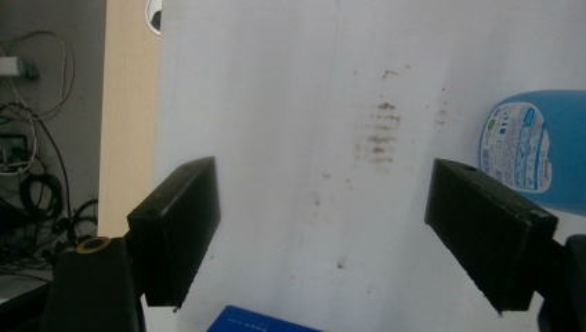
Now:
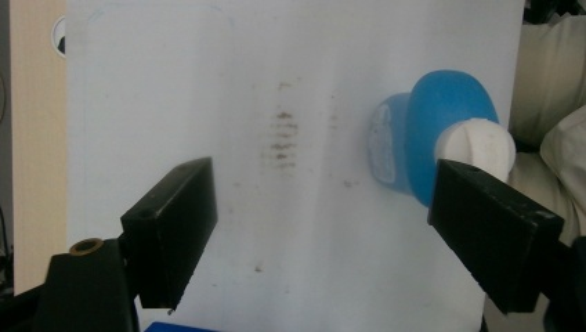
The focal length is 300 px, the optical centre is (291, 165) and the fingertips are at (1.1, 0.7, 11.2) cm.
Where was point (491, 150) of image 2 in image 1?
out of view
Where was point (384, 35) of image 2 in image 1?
[514, 22]
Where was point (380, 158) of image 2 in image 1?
[509, 162]
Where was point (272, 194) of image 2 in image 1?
[364, 189]
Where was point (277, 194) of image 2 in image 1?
[369, 190]
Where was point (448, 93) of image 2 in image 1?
out of view
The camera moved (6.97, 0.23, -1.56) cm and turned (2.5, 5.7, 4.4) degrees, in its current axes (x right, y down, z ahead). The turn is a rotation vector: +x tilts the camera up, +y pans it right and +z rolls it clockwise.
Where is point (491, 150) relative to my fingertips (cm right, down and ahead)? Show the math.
Match in image 1: out of view, so can't triangulate
Depth: about 13.2 cm
Right of the camera = (x - centre x) * depth / focal length = (491 - 291) * 13.2 / 300 = 8.8 cm
Down from the camera = (y - centre y) * depth / focal length = (150 - 165) * 13.2 / 300 = -0.7 cm
Offset = (right, down, depth) - fingertips = (8.8, -0.7, 13.2) - (1.1, 0.7, 11.2) = (7.7, -1.4, 2.0) cm
Would the fingertips close on that exact spot? no
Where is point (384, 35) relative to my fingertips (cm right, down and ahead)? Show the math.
Match in image 1: (514, 22)
Lens distortion: small
With the camera's turn undone = (514, 22) rotated by (-2.5, -5.7, -4.4) degrees = (457, 32)
Disparity in x = 457 - 384 = 73 px
Pixels from centre = 457 - 291 = 166 px
Depth = (focal length * move right - pixels from centre * move ahead) / disparity = (300 * 6.97 - 166 * (-1.56)) / 73 = (2091 - (-258.96)) / 73 = 2349.96 / 73 = 32.2 cm
Right of the camera: about 10.1 cm
Down from the camera: about -14.1 cm
Offset = (right, down, depth) - fingertips = (10.1, -14.1, 32.2) - (1.1, 0.7, 11.2) = (9.0, -14.8, 21.0) cm
Would the fingertips close on that exact spot? no
